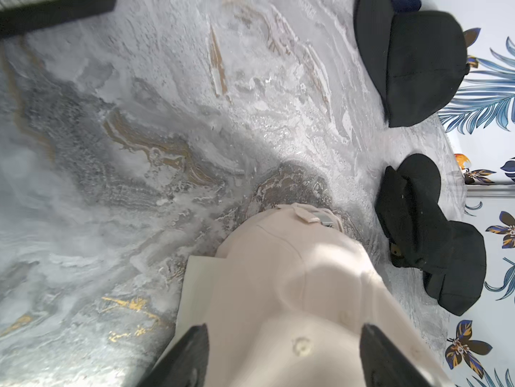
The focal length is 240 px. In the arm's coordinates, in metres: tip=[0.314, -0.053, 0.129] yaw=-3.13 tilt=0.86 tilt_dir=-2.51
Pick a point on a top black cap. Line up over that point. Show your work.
Top black cap: at (411, 47)
Where the gripper would land: (178, 274)
Error right in the picture: about 0.308 m
Error up in the picture: about 0.259 m
Picture right, in the arm's axes = (cos(yaw), sin(yaw)) = (cos(-3.13), sin(-3.13)) = (-1.000, -0.012)
Picture up, in the arm's axes = (-sin(yaw), cos(yaw)) = (0.012, -1.000)
Move = error right * picture right + error up * picture up = 0.308 * (-1.000, -0.012) + 0.259 * (0.012, -1.000) = (-0.305, -0.263) m
Target = tip + move = (0.314, -0.053) + (-0.305, -0.263) = (0.009, -0.316) m
Length of the move = sqrt((-0.305)^2 + (-0.263)^2) = 0.403 m
Lined up to begin with (within 0.02 m)? 0.403 >= 0.02, so no
